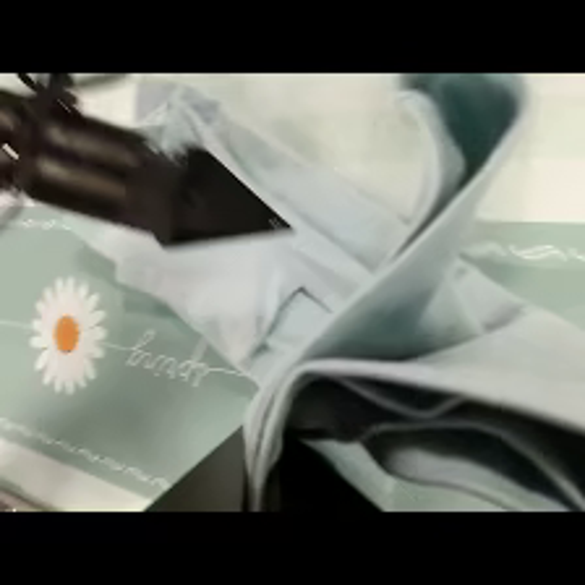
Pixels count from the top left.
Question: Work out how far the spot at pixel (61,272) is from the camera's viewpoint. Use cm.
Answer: Somewhere near 64.2 cm.

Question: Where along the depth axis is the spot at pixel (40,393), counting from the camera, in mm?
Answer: It's 649 mm away.

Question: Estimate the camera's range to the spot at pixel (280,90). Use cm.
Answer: About 49.8 cm from the camera.

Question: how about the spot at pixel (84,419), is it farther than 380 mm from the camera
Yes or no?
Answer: yes

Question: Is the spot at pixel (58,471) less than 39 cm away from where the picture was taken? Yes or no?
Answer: no

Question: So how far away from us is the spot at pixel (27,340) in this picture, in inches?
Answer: Roughly 26.3 in.

